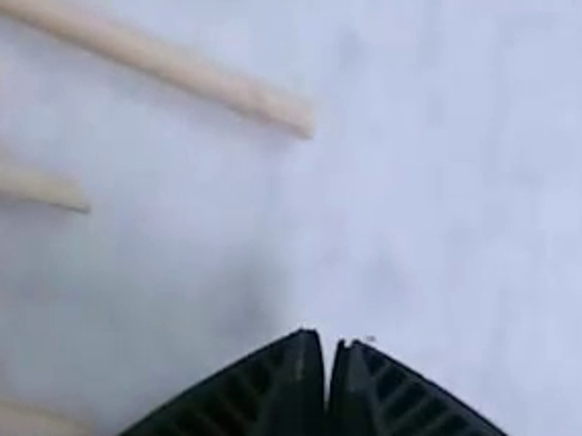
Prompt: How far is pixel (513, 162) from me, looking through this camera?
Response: approximately 6.1in

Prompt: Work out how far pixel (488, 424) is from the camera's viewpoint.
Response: approximately 4.2in

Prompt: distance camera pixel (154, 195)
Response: approximately 5.5in

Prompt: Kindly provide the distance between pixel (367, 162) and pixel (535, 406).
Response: approximately 2.0in

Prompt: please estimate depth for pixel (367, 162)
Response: approximately 5.8in

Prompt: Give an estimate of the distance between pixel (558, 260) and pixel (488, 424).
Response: approximately 2.3in

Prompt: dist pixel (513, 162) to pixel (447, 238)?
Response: approximately 0.7in

